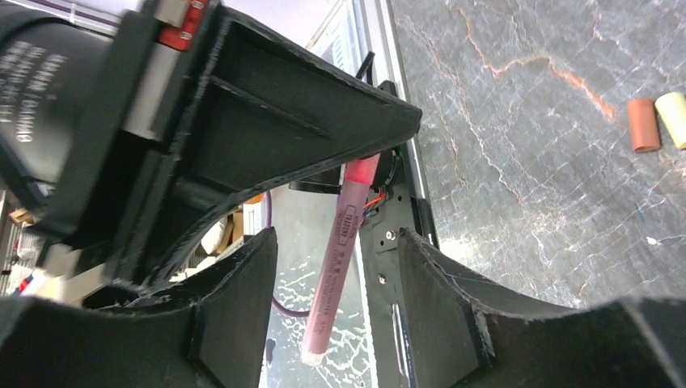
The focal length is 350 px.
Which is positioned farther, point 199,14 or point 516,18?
point 516,18

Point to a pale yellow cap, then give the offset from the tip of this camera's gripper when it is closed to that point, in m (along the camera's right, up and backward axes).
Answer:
(673, 119), offset (0.188, 0.059, -0.046)

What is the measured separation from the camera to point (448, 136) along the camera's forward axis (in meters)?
0.344

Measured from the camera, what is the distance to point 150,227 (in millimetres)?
114

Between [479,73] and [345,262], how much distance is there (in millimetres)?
254

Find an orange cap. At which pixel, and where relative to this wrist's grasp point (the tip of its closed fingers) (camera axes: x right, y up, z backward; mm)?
[644, 124], offset (181, 59, -55)

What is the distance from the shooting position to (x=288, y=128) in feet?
0.435

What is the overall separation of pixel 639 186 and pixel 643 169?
0.41 inches

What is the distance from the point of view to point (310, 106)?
5.28 inches

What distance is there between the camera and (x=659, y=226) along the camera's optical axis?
20.2 centimetres

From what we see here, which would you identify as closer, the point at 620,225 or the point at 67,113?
the point at 67,113

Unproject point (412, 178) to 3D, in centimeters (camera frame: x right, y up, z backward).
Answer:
(7.6, 1.8, -37.5)

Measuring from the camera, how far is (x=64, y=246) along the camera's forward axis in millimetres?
98

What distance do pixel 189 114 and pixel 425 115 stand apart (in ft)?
0.984

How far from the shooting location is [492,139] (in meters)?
0.301

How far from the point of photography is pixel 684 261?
19.2 cm

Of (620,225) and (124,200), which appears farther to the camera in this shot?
(620,225)

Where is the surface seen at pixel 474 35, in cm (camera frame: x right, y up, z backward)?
(12.6, 15.0, -32.8)

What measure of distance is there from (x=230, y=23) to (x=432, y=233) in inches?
11.14
